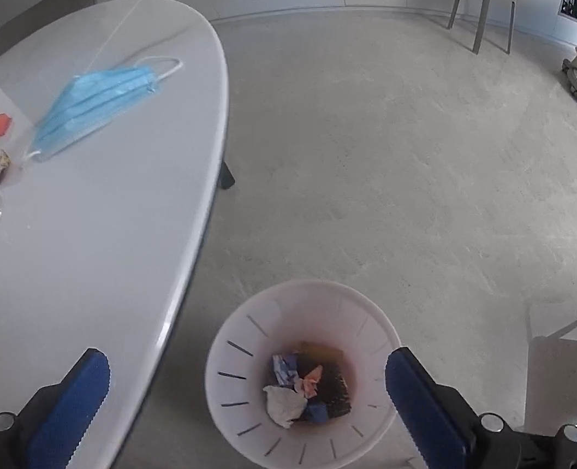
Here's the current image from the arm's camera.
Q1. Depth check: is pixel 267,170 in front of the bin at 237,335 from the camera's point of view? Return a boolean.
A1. false

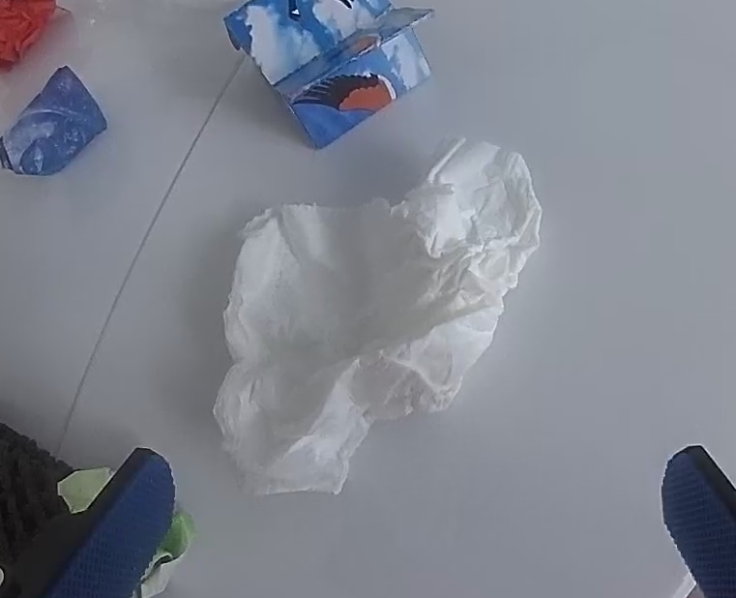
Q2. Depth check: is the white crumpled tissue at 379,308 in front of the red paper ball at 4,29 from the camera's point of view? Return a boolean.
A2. true

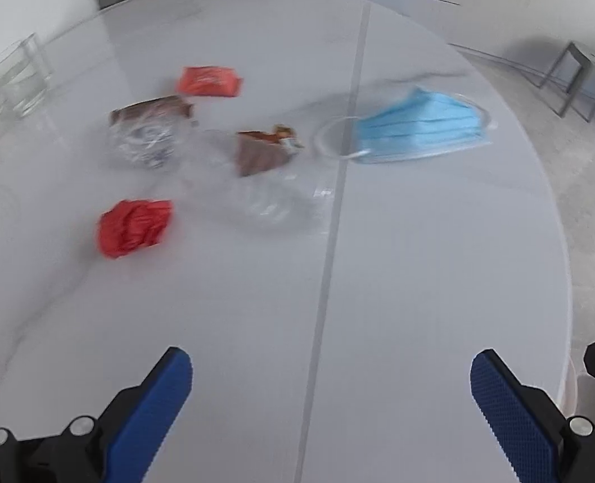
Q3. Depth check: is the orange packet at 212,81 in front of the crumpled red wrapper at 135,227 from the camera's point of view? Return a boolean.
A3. false

